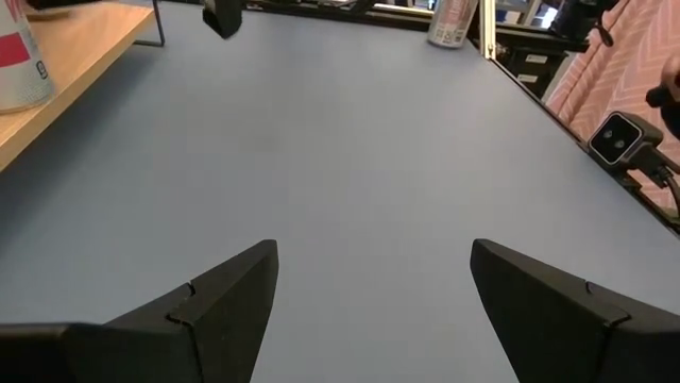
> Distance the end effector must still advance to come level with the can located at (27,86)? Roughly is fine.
~14 cm.
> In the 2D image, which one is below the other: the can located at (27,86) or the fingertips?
The fingertips.
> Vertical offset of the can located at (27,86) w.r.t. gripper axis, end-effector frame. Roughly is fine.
Up by 5 cm.
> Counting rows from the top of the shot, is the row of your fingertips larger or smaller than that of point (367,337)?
Smaller.
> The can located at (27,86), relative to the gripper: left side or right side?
Left.
